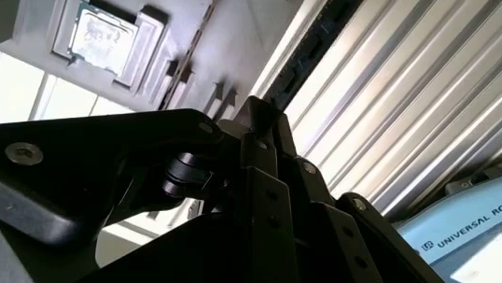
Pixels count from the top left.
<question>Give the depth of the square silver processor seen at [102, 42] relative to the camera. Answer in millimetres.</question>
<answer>~237 millimetres</answer>
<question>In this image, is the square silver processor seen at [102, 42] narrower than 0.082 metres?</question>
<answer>Yes</answer>
